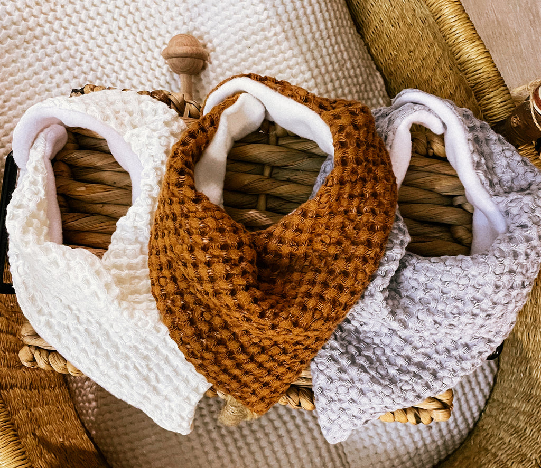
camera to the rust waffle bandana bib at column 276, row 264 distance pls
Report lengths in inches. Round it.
Around 14 in
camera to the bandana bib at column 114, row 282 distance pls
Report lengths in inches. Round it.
Around 15 in
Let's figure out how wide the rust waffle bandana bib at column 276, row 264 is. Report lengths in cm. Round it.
Around 14 cm
